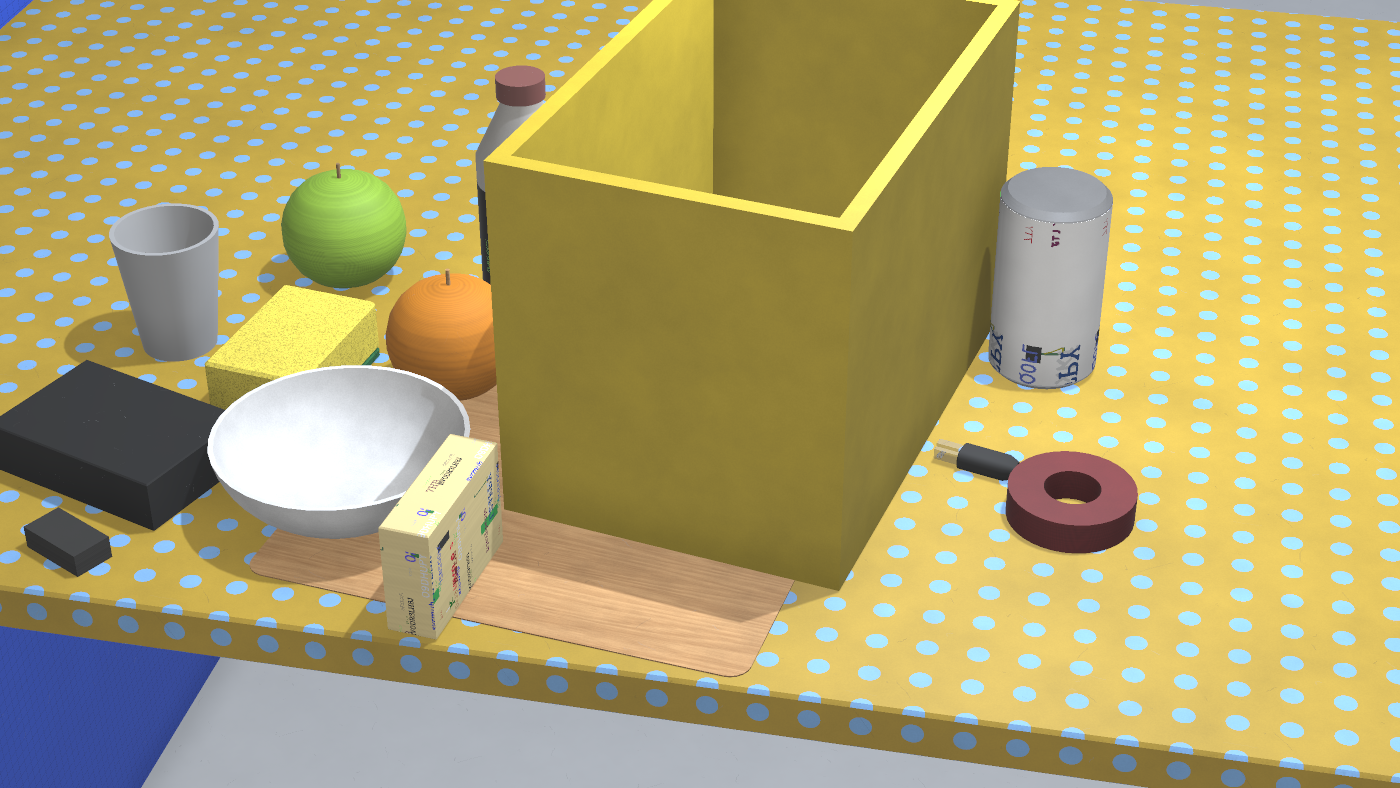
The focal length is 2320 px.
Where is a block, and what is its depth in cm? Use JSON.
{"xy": [68, 541], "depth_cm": 126.2}
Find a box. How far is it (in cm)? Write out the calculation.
Location: (441, 536)
Opposite edges: (387, 613), (497, 450)
Apparent size = sqrt((497 - 387)**2 + (613 - 450)**2) = 197 px
Real size ~ 10.7 cm
Depth = focal length * real size / apparent size = 2320 * 10.7 / 197 = 126.0 cm
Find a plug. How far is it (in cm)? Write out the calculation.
Location: (976, 459)
Opposite edges: (935, 447), (1012, 469)
Apparent size = sqrt((1012 - 935)**2 + (469 - 447)**2) = 80 px
Real size ~ 4.8 cm
Depth = focal length * real size / apparent size = 2320 * 4.8 / 80 = 139.2 cm
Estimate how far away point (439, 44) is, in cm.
183.9
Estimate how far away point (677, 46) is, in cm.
138.3
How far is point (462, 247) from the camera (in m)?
1.563
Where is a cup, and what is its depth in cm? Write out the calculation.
Location: (170, 277)
Opposite edges: (164, 204), (164, 360)
Apparent size = 360 - 204 = 156 px
Real size ~ 9.7 cm
Depth = focal length * real size / apparent size = 2320 * 9.7 / 156 = 144.3 cm
